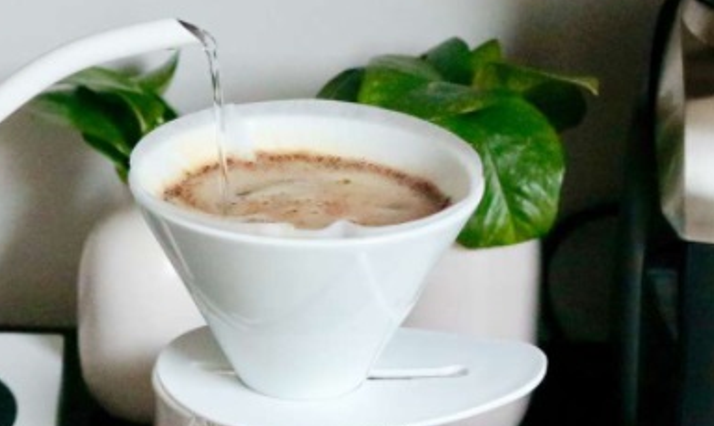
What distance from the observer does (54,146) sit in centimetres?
131

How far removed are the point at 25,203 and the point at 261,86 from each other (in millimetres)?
197

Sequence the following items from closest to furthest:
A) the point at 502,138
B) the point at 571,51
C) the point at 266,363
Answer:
the point at 266,363, the point at 502,138, the point at 571,51

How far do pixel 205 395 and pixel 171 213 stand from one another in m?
0.10

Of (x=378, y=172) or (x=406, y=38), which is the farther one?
(x=406, y=38)

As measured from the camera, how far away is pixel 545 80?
117 centimetres

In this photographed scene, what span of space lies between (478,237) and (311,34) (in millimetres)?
239

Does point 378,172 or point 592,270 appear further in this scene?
point 592,270

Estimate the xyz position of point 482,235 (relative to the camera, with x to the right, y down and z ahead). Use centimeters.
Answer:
(8, 1, 112)

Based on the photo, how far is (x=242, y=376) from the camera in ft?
2.76

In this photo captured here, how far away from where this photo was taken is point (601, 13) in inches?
50.7

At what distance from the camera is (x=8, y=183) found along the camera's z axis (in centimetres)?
132

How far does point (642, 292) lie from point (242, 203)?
1.11 ft

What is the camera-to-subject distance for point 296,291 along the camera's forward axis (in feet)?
2.54

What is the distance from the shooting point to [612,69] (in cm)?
130

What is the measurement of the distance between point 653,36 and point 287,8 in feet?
0.85

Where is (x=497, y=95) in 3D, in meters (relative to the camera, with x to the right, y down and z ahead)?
(0.08, -0.07, 1.11)

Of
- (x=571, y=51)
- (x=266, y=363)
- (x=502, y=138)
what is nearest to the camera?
(x=266, y=363)

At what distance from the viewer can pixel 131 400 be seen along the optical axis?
121 cm

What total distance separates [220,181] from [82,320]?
14.4 inches

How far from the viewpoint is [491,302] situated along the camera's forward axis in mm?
1178

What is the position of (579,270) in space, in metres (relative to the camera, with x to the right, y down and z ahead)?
(0.17, 0.04, 1.37)
